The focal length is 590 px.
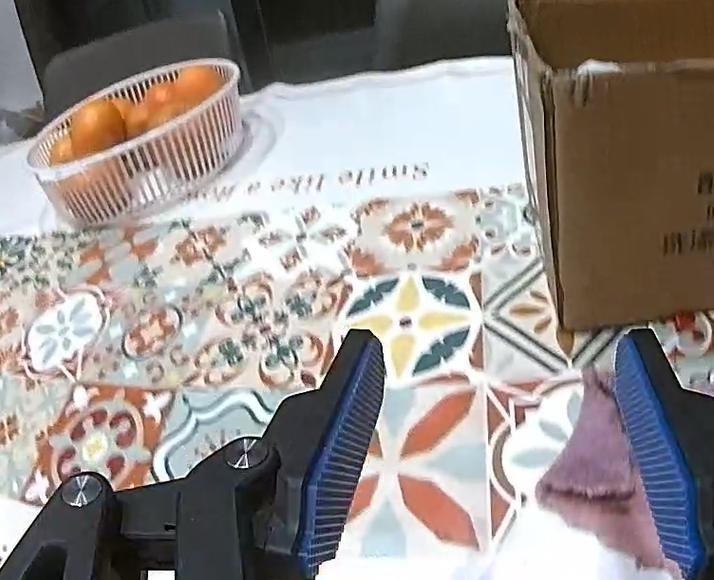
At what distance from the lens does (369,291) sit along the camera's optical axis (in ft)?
1.221

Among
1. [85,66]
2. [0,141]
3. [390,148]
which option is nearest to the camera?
[390,148]

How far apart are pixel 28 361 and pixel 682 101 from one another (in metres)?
0.457

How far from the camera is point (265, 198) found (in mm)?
500

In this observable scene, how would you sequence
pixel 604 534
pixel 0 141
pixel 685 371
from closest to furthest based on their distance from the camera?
pixel 604 534 → pixel 685 371 → pixel 0 141

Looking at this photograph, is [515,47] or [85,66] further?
[85,66]

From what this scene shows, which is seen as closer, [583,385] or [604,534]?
[604,534]

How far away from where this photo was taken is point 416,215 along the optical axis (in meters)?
0.424

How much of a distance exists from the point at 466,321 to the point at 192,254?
237 mm

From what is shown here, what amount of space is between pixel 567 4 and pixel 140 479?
37.2 cm

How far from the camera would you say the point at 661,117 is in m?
0.206

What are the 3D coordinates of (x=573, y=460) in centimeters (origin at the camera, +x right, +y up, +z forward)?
(8.5, -7.4, 22.4)

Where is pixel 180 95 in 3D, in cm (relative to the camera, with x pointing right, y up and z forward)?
(-19.8, 19.8, 58.8)

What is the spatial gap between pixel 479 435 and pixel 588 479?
65 millimetres

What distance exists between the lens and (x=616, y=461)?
8.50 inches

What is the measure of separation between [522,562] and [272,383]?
0.563 ft

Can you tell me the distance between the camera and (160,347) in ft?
1.239

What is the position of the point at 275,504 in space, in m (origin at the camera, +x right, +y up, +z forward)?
(-0.013, -0.031, 0.082)

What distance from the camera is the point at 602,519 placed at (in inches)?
8.36

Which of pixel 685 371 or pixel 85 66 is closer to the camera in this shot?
pixel 685 371

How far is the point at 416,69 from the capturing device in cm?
66.3

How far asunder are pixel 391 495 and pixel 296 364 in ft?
0.347

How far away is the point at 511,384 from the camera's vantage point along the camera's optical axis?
0.941ft
